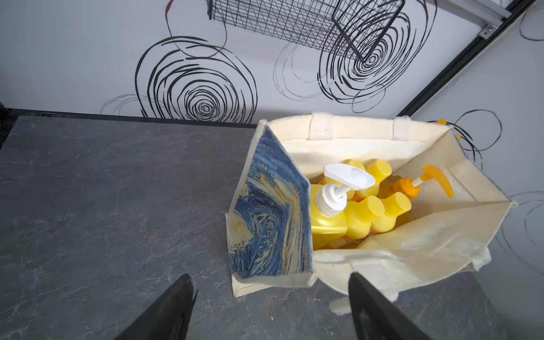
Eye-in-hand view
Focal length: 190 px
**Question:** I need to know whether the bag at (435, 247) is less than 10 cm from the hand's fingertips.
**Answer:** No.

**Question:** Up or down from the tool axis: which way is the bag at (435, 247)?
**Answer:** Down.

